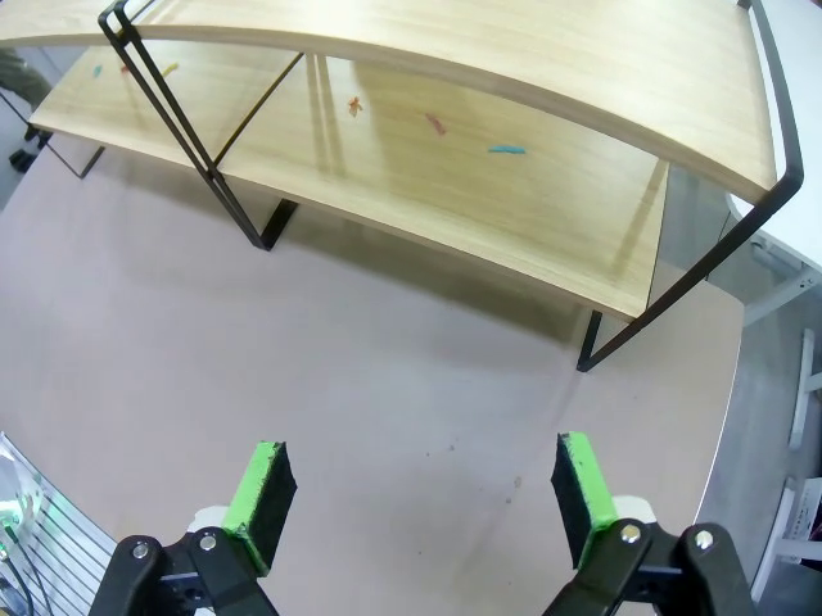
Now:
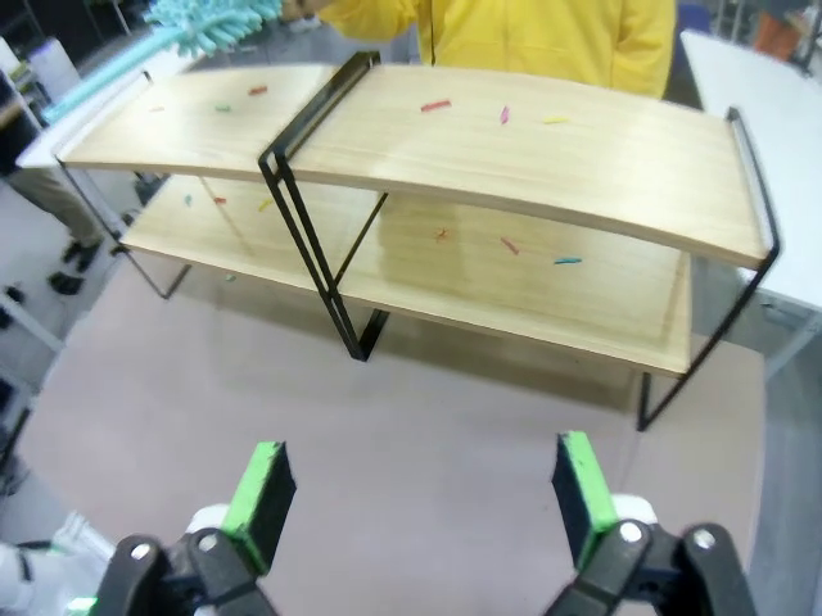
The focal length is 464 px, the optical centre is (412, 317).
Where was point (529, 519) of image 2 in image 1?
[431, 458]
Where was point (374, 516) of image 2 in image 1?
[258, 433]
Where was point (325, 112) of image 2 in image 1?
out of view
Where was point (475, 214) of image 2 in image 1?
[401, 84]
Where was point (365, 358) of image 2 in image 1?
[268, 247]
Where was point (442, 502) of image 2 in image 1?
[333, 425]
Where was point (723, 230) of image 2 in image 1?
[716, 133]
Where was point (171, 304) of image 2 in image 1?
[86, 185]
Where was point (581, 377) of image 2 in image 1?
[517, 295]
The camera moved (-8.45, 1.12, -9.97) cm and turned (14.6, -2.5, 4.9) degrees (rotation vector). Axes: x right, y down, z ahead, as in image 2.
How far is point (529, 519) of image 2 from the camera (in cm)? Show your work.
Match in image 1: (431, 458)
Lens distortion: too large to triangulate
Depth by eye ≈ 50.7 cm
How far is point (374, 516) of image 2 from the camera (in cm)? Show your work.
Match in image 1: (258, 433)
Lens distortion: too large to triangulate
Depth by eye ≈ 53.3 cm
